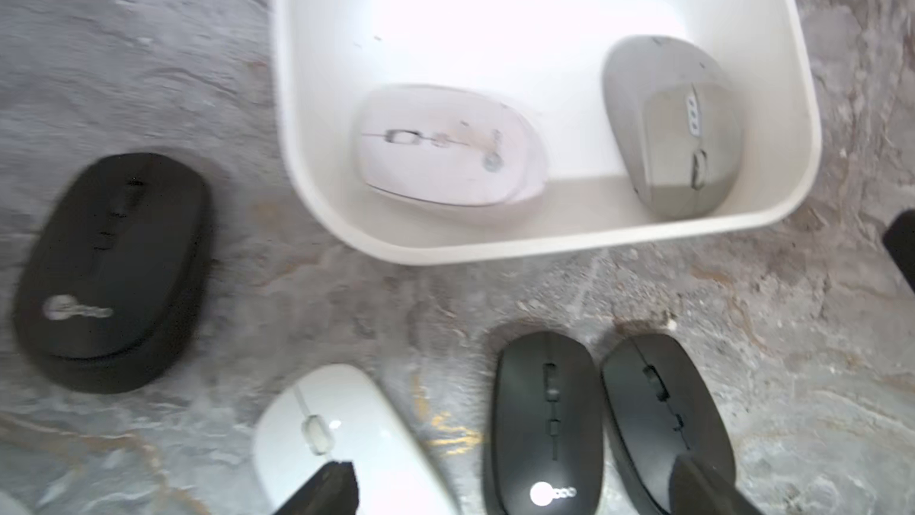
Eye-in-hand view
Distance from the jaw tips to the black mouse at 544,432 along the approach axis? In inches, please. about 2.7 inches
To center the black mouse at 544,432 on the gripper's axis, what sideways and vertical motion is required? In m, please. 0.015 meters right and 0.070 meters down
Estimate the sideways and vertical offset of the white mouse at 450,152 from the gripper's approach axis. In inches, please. 1.2 inches left and 1.5 inches up
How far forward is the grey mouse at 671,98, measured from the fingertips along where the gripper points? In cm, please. about 15.6 centimeters
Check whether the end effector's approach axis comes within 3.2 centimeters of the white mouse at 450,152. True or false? false
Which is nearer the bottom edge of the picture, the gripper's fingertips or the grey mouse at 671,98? the gripper's fingertips
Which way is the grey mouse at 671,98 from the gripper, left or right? right
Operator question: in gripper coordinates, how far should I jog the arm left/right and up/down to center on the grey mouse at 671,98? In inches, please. 3.3 inches right and 2.3 inches up
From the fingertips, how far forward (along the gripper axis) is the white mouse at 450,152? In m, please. about 0.127 meters
